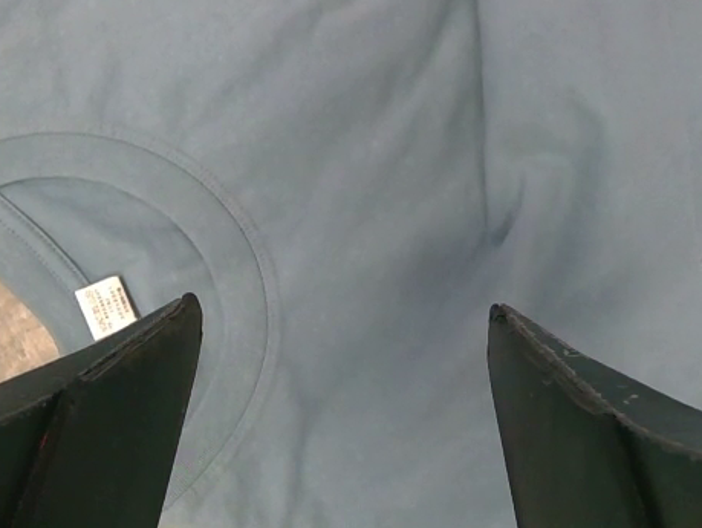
What's the distance from my viewpoint to the surface at [198, 40] in inches? Round it. Tell me briefly. Estimated at 11 inches.
Straight-line distance, the surface at [421, 54] to the surface at [396, 305] in inches? Round it. Tell me briefly. Around 5 inches, point to point.
Depth to the surface at [421, 54], please. Measure in inches. Round it. Tell me briefly. Somewhere near 11 inches.
what is distance between the surface at [653, 444] and the surface at [8, 49]
Measure in inches. Round it. Answer in a sentence. They're about 13 inches apart.
